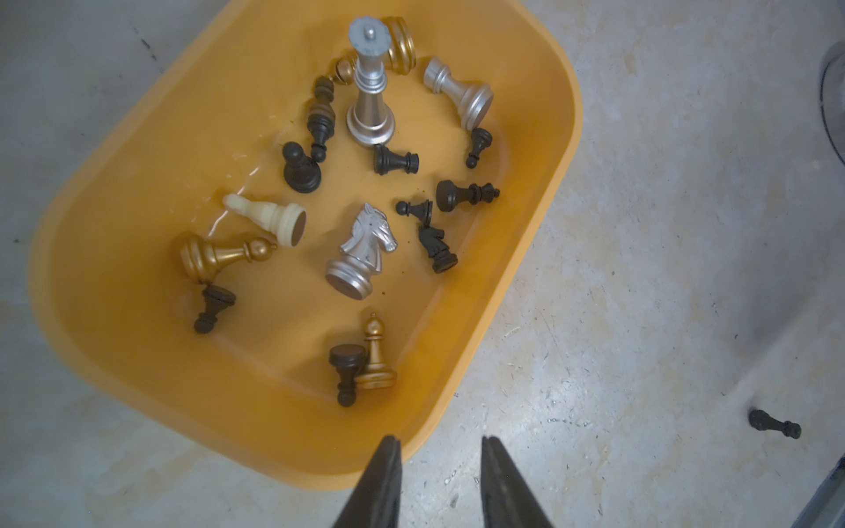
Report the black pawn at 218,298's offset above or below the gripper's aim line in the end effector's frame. Up 0.2 inches
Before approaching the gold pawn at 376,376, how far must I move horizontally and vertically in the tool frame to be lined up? Left 1.2 inches; down 1.4 inches
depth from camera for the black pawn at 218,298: About 6.3 inches
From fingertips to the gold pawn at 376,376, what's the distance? About 3.0 inches
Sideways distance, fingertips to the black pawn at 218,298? Left 4.5 inches
